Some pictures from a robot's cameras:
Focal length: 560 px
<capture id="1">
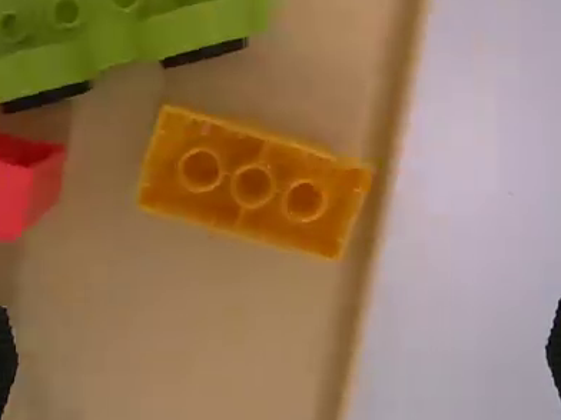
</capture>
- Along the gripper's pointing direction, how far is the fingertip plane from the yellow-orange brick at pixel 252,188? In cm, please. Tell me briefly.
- Close to 7.6cm.
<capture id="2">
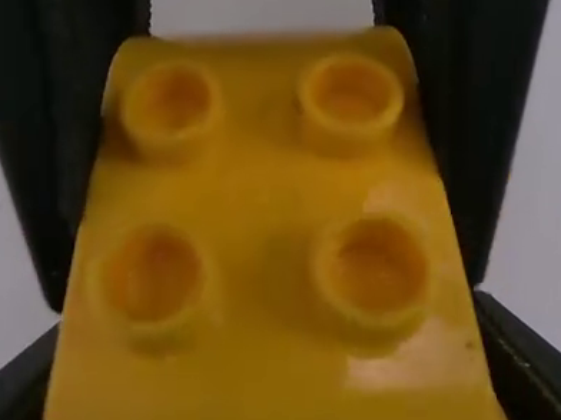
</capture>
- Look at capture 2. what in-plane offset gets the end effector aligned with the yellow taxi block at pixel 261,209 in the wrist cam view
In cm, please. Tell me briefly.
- Move 0.2cm to the left and 4.4cm up.
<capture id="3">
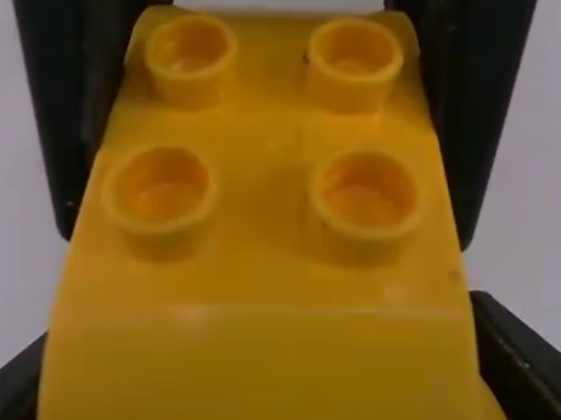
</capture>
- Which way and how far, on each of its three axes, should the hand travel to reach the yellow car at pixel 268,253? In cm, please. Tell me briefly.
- Should be 0.1cm to the left, 4.2cm up and 3.2cm back.
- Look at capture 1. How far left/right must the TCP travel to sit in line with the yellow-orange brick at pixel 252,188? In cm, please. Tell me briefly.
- Around 0.9cm to the left.
